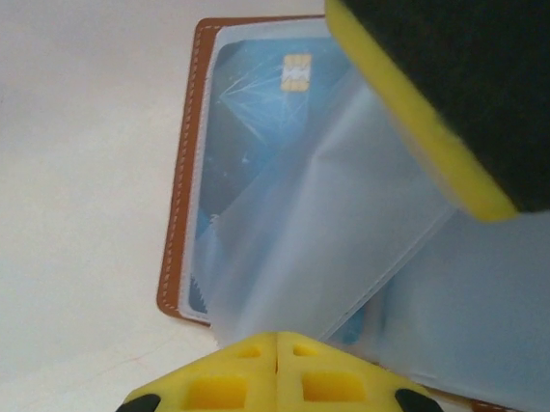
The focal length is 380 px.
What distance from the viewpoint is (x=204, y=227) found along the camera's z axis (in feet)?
0.398

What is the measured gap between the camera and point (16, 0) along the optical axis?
187mm

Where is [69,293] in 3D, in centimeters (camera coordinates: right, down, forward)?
(-8.9, 3.8, 16.3)

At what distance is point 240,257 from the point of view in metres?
0.114

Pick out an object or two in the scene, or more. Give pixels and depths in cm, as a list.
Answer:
- card holder [178,172]: 14.1 cm
- blue credit card [253,105]: 12.2 cm

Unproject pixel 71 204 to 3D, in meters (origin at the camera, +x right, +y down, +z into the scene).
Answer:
(-0.089, -0.001, 0.165)

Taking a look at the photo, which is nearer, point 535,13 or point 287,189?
point 535,13

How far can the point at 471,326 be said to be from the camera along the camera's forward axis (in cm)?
10.1

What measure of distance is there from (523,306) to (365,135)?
0.060 metres

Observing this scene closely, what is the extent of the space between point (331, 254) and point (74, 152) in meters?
0.125

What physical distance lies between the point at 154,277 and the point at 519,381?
0.394ft

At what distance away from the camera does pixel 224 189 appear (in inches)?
4.72

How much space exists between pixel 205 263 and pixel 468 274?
0.251ft

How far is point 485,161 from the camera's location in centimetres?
3.5

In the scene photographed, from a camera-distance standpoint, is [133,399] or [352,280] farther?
[352,280]

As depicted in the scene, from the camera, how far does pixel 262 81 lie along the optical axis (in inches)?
4.76

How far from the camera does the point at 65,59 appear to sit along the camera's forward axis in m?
0.171
